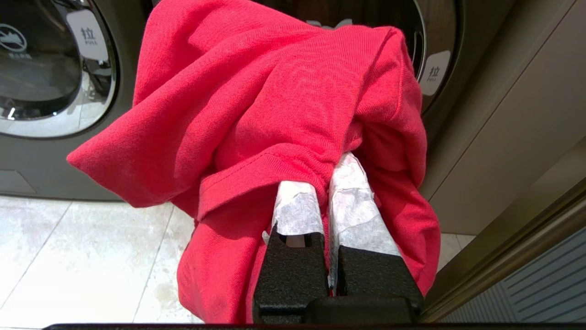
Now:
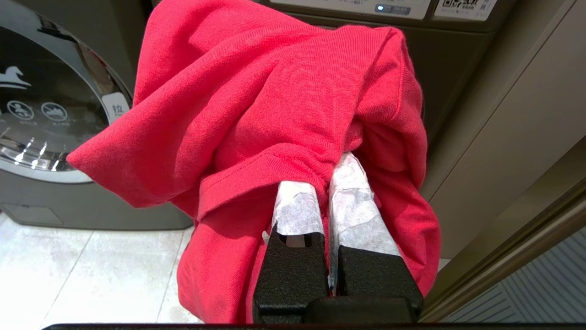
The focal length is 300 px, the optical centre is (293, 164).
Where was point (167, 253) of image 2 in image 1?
[155, 226]
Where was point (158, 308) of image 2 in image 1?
[142, 286]
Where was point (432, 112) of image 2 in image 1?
[472, 36]
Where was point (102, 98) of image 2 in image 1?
[67, 17]
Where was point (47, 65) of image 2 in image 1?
out of view
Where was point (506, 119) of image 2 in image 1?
[566, 41]
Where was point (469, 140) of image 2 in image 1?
[515, 75]
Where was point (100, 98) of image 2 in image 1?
[65, 17]
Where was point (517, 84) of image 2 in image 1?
out of view
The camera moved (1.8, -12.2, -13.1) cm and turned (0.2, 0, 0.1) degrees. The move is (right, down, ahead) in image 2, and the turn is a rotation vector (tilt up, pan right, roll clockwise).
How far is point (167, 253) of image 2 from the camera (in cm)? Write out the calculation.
Match in image 1: (155, 226)
Lens distortion: small
Corrected for the turn = (155, 226) rotated by (-0.2, 0, -0.1) degrees = (155, 227)
Parallax in y = 227 - 253 = -26 px
Pixels from centre = 227 - 164 = 63 px
Depth = (focal length * move down - pixels from centre * move ahead) / parallax = (300 * (-12.2) - 63 * (-13.1)) / (-26) = (-3660 - (-825.3)) / (-26) = -2834.7 / (-26) = 109.0 cm
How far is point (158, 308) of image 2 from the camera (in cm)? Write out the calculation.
Match in image 1: (142, 286)
Lens distortion: small
Corrected for the turn = (142, 286) rotated by (-0.2, 0, -0.1) degrees = (142, 287)
Parallax in y = 287 - 308 = -21 px
Pixels from centre = 287 - 164 = 123 px
Depth = (focal length * move down - pixels from centre * move ahead) / parallax = (300 * (-12.2) - 123 * (-13.1)) / (-21) = (-3660 - (-1611.3)) / (-21) = -2048.7 / (-21) = 97.6 cm
